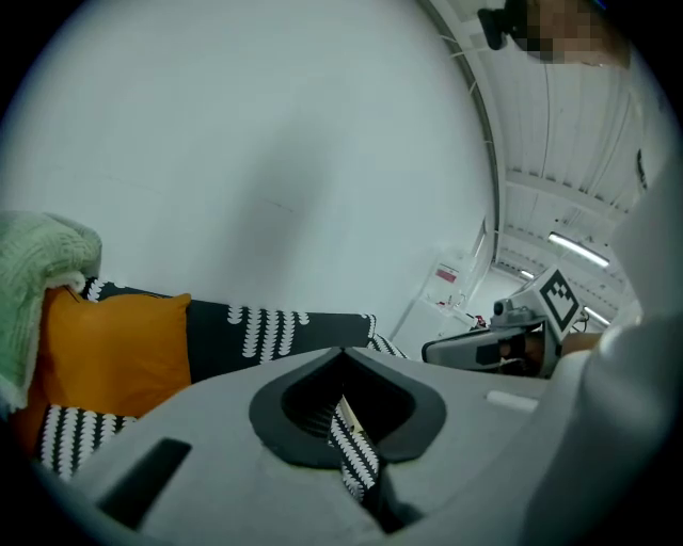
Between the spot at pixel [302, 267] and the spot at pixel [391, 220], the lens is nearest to the spot at pixel [302, 267].
